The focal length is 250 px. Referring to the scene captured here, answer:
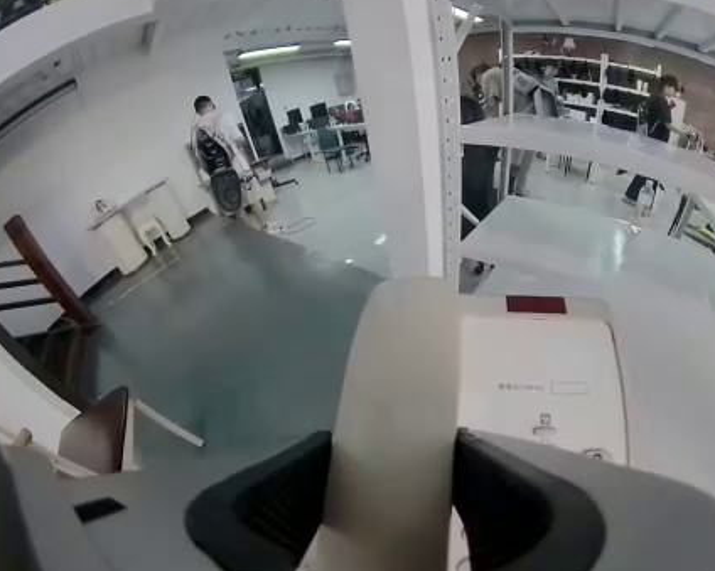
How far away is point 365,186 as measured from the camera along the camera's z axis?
3.87 m

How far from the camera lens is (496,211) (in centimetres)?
108.8

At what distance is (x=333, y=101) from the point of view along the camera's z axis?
19.127ft

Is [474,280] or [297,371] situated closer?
[297,371]

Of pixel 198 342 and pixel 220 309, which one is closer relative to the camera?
pixel 198 342

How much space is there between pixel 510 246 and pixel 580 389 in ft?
2.98

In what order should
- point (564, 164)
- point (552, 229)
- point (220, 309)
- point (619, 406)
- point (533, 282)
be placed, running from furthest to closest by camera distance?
point (564, 164) → point (220, 309) → point (552, 229) → point (533, 282) → point (619, 406)

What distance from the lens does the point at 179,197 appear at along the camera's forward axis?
3265 millimetres

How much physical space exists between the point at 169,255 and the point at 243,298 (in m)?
1.98

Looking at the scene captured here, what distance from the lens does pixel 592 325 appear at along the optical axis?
0.370ft

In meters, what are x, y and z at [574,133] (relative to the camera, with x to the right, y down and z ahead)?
(0.616, -0.468, 0.539)

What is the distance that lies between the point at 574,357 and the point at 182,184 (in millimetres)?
4403

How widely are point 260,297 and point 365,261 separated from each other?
0.97 meters

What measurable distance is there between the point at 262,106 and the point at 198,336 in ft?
13.00

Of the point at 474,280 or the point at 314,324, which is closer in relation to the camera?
the point at 314,324

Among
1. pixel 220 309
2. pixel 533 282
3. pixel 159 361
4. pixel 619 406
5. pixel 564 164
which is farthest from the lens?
pixel 564 164

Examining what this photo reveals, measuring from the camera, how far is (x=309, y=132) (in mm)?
5230

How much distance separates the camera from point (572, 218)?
924 mm

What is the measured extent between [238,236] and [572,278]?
9.255 feet

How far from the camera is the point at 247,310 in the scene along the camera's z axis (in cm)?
148.7

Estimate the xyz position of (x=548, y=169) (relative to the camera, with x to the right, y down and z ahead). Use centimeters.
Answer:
(310.1, -202.4, 338.4)

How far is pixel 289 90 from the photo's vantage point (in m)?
4.95

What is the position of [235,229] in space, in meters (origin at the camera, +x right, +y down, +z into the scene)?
(-1.426, -0.657, 2.867)
